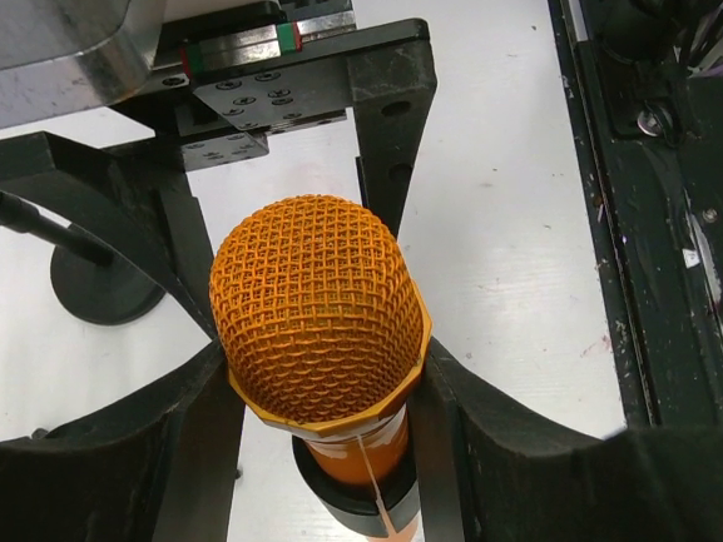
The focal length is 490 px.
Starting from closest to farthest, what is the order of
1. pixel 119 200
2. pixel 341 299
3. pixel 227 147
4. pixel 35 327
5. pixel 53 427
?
pixel 341 299 < pixel 119 200 < pixel 227 147 < pixel 53 427 < pixel 35 327

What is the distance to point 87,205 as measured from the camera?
5.62 inches

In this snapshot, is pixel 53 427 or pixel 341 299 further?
pixel 53 427

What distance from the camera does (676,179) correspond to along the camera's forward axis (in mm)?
440

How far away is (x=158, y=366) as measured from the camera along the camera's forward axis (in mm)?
423

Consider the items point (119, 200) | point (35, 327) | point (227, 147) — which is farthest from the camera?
point (35, 327)

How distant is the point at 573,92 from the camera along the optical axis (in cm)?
47.4

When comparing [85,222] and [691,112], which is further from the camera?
[691,112]

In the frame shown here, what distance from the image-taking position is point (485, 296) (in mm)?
424

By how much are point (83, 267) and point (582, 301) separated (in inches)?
17.26

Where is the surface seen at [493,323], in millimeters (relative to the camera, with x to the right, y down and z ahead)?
(111, 45, 417)

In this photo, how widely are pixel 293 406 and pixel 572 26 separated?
0.535 m

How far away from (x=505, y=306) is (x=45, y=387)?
0.410 metres

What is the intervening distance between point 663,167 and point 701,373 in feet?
0.601

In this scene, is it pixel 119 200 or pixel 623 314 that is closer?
pixel 119 200

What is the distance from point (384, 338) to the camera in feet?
0.366

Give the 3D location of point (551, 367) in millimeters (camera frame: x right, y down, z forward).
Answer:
(157, 79, 404)

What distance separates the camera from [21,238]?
466mm

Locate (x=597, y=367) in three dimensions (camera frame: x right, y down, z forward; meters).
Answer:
(0.193, 0.079, 0.401)

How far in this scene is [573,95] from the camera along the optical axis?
473 millimetres

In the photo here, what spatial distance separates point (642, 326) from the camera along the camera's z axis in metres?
0.410

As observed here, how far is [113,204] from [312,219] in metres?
0.070

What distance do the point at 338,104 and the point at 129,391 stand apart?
1.193 ft
